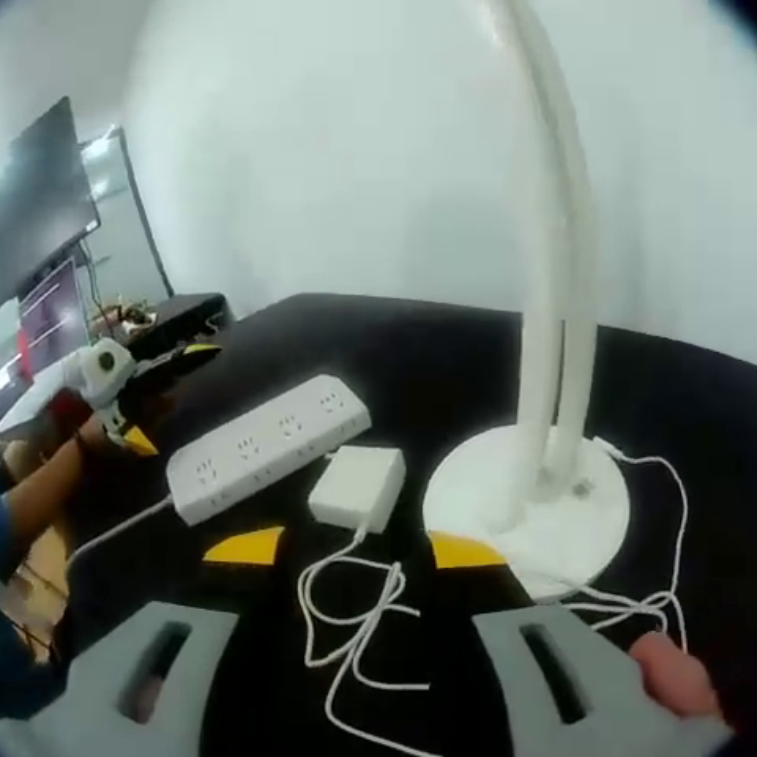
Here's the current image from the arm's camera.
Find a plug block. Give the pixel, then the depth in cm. x=357, y=486, 22.4 centimeters
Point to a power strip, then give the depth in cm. x=267, y=447, 28.4 centimeters
